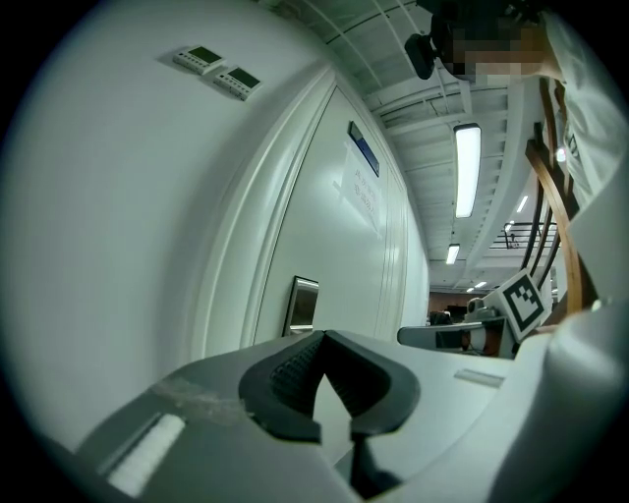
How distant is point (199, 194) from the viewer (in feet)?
0.56

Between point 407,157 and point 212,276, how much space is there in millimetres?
1712

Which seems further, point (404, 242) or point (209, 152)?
point (404, 242)

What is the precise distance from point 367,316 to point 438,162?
1569 millimetres

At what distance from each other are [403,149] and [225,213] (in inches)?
62.86

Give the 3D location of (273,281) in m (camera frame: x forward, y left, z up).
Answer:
(0.267, 0.080, -0.052)

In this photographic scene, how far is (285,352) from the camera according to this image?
0.216 feet

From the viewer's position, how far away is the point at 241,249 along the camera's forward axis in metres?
0.21

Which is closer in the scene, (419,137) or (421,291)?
(419,137)

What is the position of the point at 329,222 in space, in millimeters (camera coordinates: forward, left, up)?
(390, -35, 83)

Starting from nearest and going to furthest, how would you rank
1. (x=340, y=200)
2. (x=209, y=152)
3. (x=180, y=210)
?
(x=180, y=210) < (x=209, y=152) < (x=340, y=200)

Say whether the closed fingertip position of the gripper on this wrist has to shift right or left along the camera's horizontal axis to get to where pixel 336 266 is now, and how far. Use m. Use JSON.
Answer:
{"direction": "right", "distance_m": 0.047}

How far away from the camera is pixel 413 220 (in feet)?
4.58

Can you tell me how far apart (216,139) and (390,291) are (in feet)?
2.93

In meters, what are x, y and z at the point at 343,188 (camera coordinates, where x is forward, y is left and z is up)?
(0.445, -0.085, 0.208)

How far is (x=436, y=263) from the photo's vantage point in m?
3.24

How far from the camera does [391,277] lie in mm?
761

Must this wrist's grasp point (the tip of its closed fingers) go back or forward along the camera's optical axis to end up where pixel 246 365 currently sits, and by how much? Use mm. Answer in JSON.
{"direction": "back", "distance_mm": 58}

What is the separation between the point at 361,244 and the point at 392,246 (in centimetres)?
37.6

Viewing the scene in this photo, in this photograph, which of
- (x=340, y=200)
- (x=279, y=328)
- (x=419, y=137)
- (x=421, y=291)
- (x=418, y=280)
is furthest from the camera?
(x=421, y=291)

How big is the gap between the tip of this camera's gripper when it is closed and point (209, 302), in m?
0.16

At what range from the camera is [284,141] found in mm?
258

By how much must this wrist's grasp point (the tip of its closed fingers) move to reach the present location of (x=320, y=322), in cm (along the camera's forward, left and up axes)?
(24.8, -0.3, -12.3)

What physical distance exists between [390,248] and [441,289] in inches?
194.06

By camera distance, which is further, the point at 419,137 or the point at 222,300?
the point at 419,137

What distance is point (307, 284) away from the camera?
0.32 meters

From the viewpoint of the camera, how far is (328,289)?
382 mm
